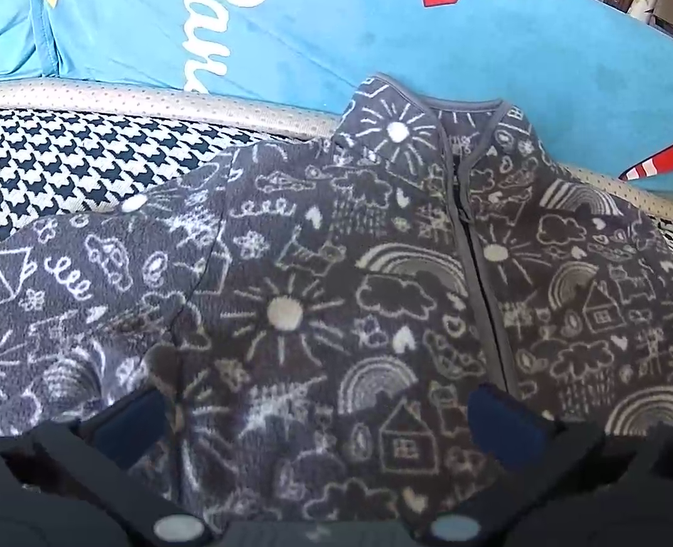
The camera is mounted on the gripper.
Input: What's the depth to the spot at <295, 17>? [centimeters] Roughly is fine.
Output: 33
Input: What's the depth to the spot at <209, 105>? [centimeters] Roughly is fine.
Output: 34
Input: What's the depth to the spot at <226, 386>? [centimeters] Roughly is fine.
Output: 18
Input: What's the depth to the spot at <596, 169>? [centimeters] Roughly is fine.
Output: 38
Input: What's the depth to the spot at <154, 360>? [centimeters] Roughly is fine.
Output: 17
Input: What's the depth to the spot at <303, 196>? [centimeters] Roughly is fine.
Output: 25
